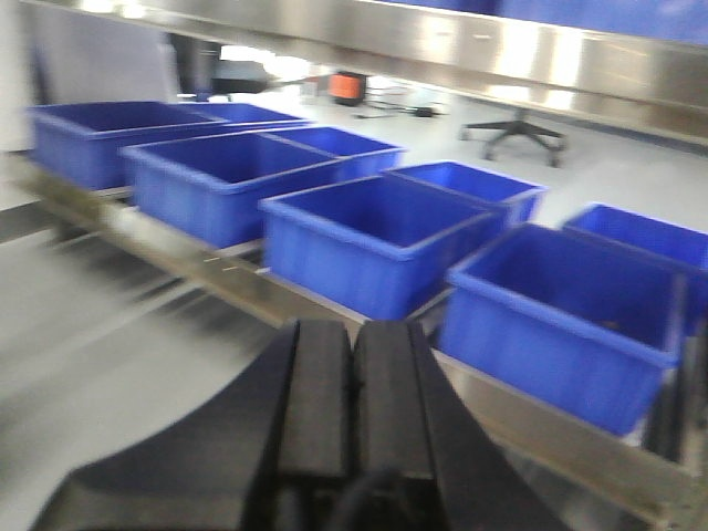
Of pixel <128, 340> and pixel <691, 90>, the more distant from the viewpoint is pixel <128, 340>.
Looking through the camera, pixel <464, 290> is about 0.93 meters away.
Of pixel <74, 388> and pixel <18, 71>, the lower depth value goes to pixel <74, 388>.
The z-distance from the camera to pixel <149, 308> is 1.74 meters.
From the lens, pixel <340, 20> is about 0.79 meters away.
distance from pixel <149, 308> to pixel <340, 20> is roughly 1.24 meters
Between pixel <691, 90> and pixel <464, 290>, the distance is 0.45 meters.
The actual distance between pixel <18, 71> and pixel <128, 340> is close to 1.03 meters.
